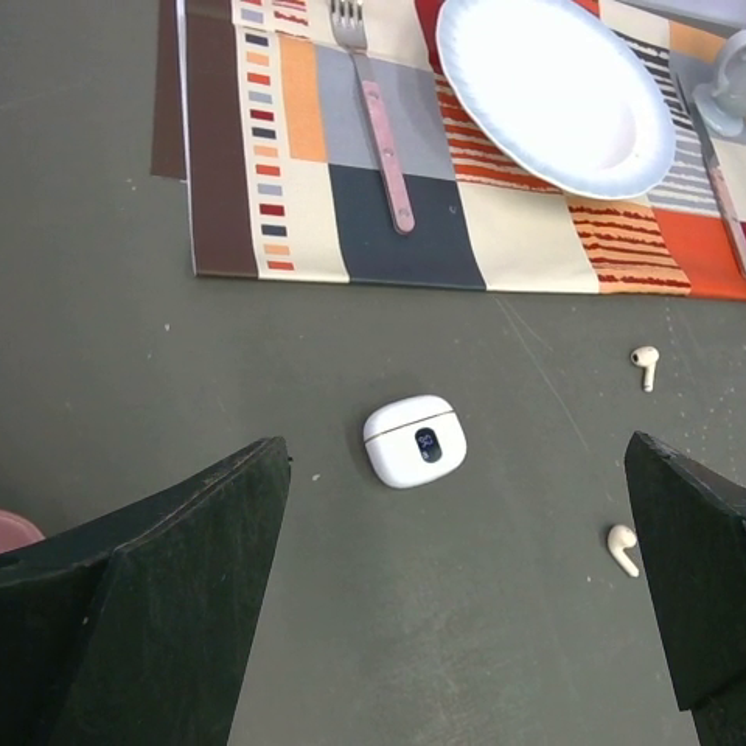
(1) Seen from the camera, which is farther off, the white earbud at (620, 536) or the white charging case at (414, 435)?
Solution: The white earbud.
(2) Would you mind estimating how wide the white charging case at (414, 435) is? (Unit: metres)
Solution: 0.051m.
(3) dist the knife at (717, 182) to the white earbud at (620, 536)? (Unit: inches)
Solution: 14.4in.
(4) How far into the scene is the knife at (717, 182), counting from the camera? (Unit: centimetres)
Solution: 55.5cm.
